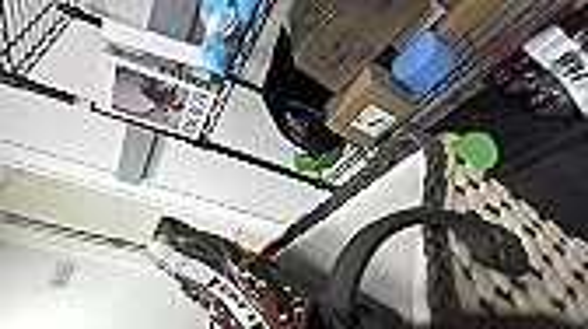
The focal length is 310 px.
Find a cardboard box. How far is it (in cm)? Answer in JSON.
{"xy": [372, 106], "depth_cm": 71.3}
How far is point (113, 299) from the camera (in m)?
2.561
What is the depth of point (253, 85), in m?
1.107
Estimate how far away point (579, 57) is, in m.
0.627
